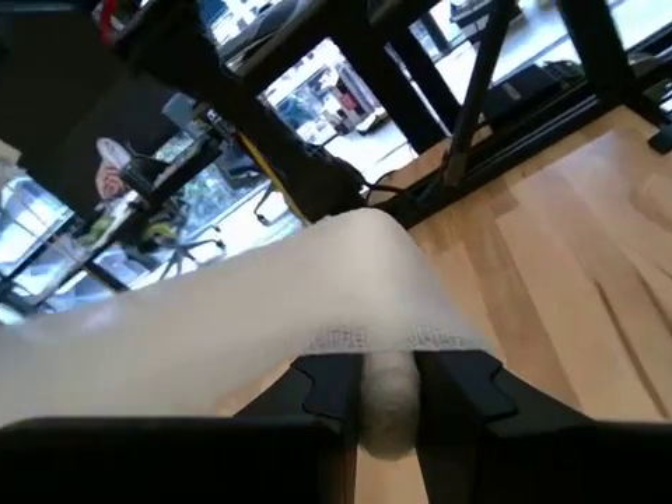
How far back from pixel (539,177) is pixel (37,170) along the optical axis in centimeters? 288.6
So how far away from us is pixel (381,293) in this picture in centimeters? 10.3
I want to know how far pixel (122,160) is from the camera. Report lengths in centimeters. 317.0
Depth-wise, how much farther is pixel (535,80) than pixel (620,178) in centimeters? 18.3
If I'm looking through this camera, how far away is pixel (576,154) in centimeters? 52.9
